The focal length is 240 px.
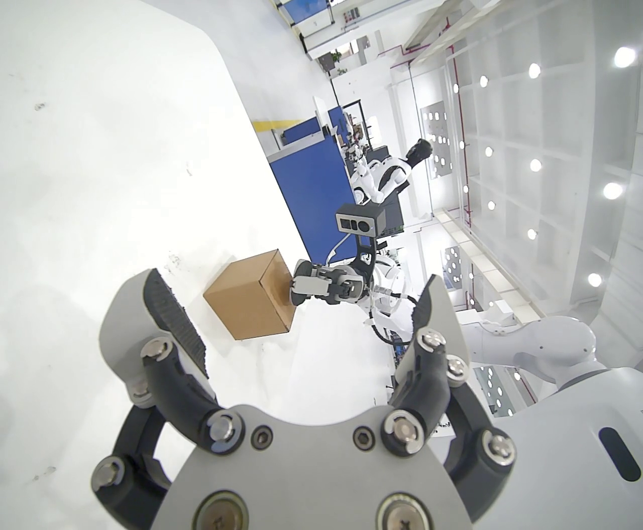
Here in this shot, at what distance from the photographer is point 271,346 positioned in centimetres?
40.2

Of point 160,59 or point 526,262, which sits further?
point 526,262

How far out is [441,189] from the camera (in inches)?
263.24

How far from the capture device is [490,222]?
648.6 cm

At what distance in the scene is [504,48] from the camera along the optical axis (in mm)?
4313

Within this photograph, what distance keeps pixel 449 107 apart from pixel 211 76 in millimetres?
7857

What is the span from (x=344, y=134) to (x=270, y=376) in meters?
2.796

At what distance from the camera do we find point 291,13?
444.8 centimetres

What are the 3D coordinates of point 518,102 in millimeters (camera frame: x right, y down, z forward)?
(4170, -3447, 4494)

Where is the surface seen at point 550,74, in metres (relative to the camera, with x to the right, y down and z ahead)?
(4.153, -3.458, 3.683)

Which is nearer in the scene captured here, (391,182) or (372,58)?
(391,182)

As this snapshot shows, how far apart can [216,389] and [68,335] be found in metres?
0.158

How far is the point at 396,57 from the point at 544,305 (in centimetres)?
720.8

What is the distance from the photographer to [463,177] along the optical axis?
21.345ft

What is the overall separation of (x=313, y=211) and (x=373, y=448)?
1.198 m

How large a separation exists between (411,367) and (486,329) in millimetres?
606

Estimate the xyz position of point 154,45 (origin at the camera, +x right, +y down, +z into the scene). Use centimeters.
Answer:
(-21.4, -30.6, 29.8)

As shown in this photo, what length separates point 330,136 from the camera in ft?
3.443

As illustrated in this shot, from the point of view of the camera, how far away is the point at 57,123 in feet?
0.577

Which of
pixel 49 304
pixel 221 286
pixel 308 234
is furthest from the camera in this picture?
pixel 308 234

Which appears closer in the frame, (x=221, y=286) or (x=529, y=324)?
(x=221, y=286)

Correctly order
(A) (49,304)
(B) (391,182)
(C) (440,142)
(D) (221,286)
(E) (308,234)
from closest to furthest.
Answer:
(A) (49,304), (D) (221,286), (E) (308,234), (B) (391,182), (C) (440,142)

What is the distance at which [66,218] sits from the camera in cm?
17.2
